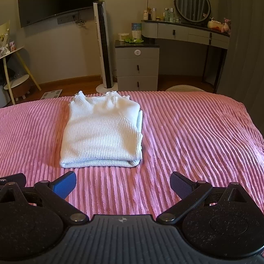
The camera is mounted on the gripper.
- What distance is point x=180, y=86 from the camera at?
[A] 1.65 metres [B] 2.96 metres
- A
- What distance is the tower fan near x=103, y=46 from the camera at?
[A] 1.31 metres [B] 0.86 metres
- A
- What distance is the yellow-legged shelf stand near x=18, y=82 from the camera at?
[A] 1.42 metres [B] 2.81 metres
- A
- What distance is the pink striped blanket near x=201, y=137 from the camera at?
[A] 0.38 metres [B] 0.72 metres
- A
- What distance is point x=217, y=126 from the camera at?
[A] 0.42 metres [B] 0.09 metres [C] 0.20 metres
- A
